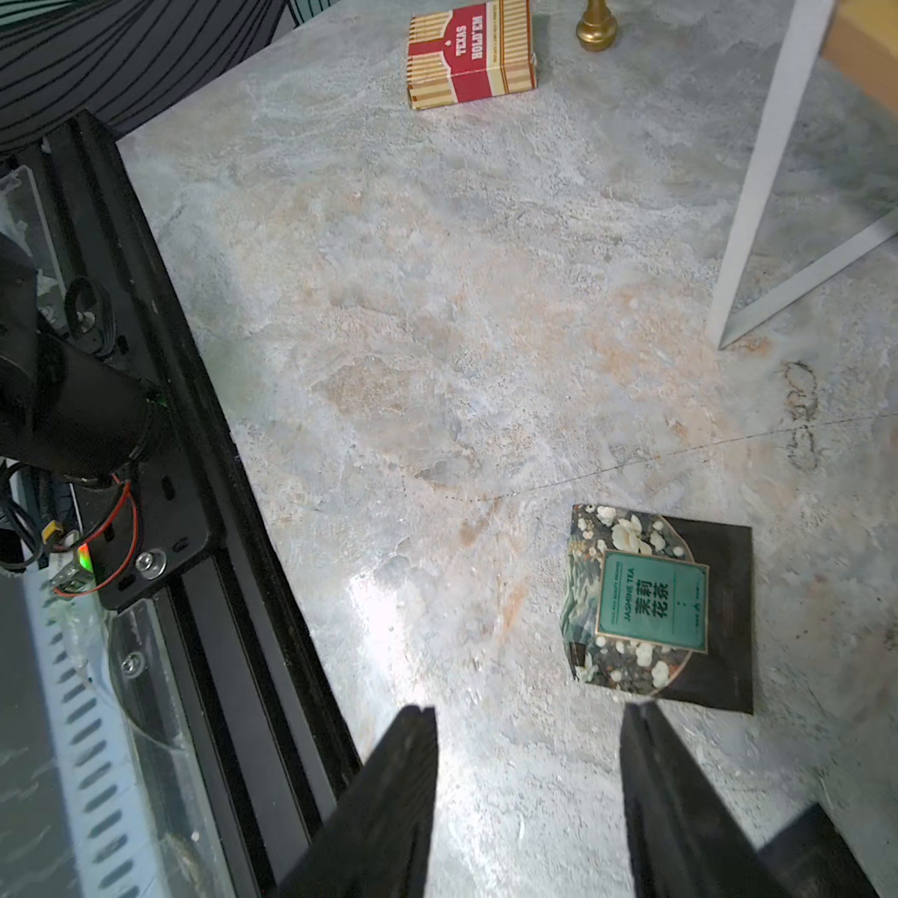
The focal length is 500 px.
side offset from the jaws to the gold chess pawn seen at x=593, y=32 (centimeters; count right as positive):
5
the red-and-cream box seen at x=468, y=54 fingertip range (centimeters):
39
the gold chess pawn seen at x=593, y=32 depth along approach from the gripper tips (centimeters):
36
EE vertical move in image to aim at the gold chess pawn seen at x=593, y=32:
up
